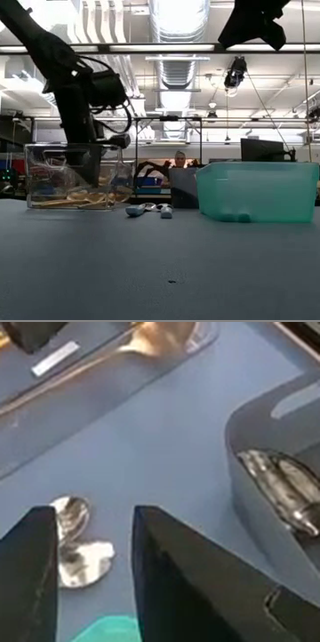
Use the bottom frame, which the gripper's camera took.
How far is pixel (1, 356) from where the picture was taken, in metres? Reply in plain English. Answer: Pixel (1, 356) appears at a camera distance of 0.480 metres.
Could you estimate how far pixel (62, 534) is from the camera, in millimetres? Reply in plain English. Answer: Pixel (62, 534) is at a depth of 410 millimetres.
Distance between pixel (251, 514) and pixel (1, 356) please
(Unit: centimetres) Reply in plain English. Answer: The direct distance between pixel (251, 514) and pixel (1, 356) works out to 22.8 centimetres.
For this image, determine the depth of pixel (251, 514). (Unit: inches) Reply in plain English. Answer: In camera coordinates, pixel (251, 514) has a depth of 15.1 inches.
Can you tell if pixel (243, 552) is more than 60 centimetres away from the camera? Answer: No
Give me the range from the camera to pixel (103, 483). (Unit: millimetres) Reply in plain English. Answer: From the viewpoint of this photo, pixel (103, 483) is 435 millimetres away.
